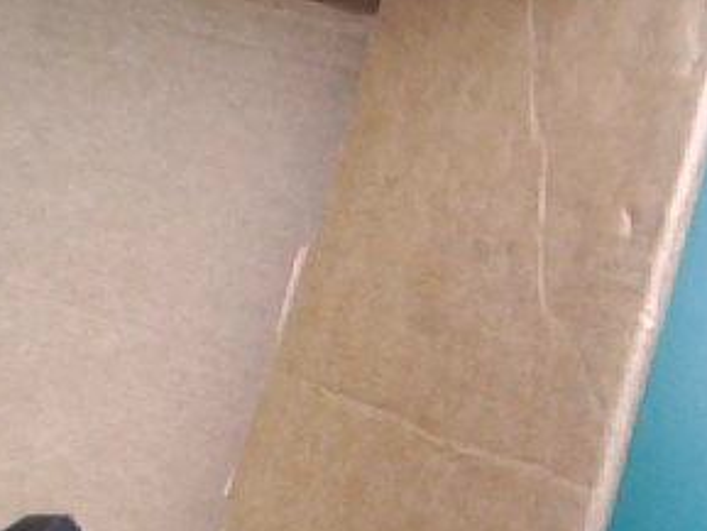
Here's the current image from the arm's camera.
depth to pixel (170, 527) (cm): 29.7
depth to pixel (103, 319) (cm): 30.9
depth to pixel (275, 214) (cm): 30.4
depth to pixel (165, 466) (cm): 30.0
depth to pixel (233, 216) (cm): 30.6
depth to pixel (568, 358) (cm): 19.2
